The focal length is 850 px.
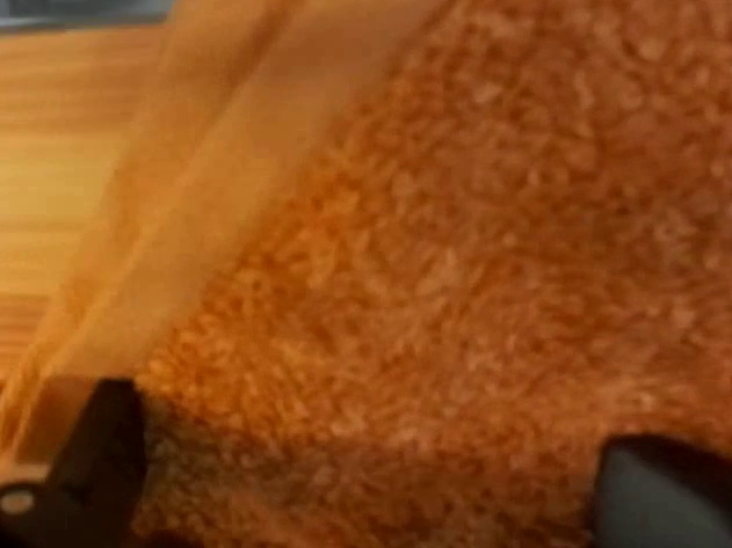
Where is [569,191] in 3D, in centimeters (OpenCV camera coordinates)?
(2.6, -1.1, 11.8)

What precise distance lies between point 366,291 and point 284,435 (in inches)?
1.05

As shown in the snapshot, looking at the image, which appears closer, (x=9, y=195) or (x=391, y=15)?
(x=391, y=15)

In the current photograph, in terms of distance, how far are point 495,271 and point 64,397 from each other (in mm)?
70

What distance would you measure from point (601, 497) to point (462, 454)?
21 mm

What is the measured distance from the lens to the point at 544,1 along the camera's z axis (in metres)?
0.11

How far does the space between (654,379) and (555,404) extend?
0.045ft

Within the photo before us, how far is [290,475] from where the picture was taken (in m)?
0.13

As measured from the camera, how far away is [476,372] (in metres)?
0.13

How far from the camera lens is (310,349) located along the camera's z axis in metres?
0.13

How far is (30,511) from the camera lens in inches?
3.95

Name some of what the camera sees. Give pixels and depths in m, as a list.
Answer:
- cloth (591, 229): 0.120 m

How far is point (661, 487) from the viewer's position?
0.12 m

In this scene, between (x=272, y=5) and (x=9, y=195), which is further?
(x=9, y=195)

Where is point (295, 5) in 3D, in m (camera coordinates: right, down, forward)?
(-0.010, -0.036, 0.116)

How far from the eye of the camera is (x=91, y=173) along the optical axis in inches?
5.31

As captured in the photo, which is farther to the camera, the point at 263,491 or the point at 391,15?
the point at 263,491

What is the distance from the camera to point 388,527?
13.6cm
